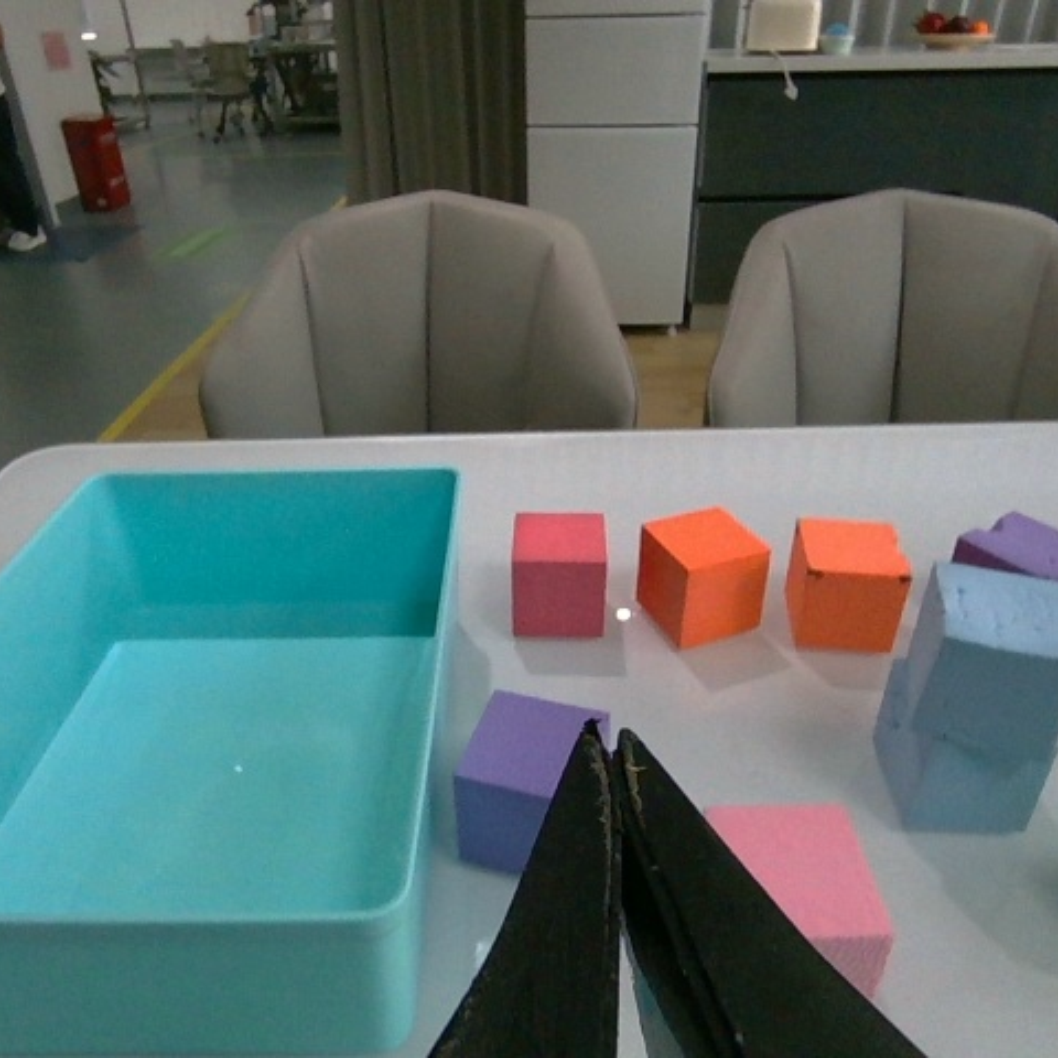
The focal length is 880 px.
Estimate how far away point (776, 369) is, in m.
0.96
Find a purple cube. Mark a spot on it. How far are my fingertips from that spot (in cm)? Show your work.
Where the fingertips would meet: pixel (581, 726), depth ≈ 10.2 cm
Purple cube: pixel (523, 774), depth ≈ 38.7 cm
Ahead = object depth − fingertip depth = 38.7 − 10.2 = 28.5 cm
Right of the fingertips ≈ 0.0 cm
Down from the fingertips ≈ 8.1 cm
Total distance = √(ahead² + right² + down²) = √(28.5² + 0.0² + 8.1²) = 29.6 cm
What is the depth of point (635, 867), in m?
0.08
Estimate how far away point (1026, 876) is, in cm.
41.0
